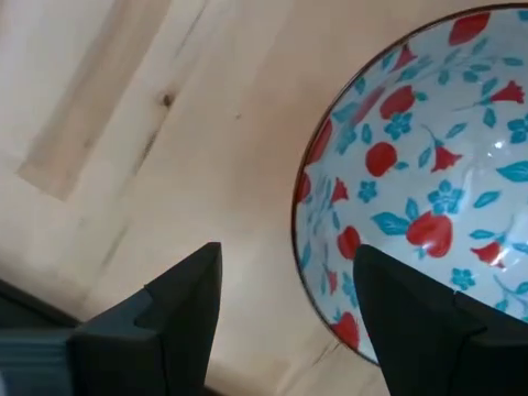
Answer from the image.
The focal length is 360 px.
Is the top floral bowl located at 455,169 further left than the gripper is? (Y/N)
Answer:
N
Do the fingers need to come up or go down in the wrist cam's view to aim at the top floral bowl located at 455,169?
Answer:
up
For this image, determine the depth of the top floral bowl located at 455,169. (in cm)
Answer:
about 15.1 cm
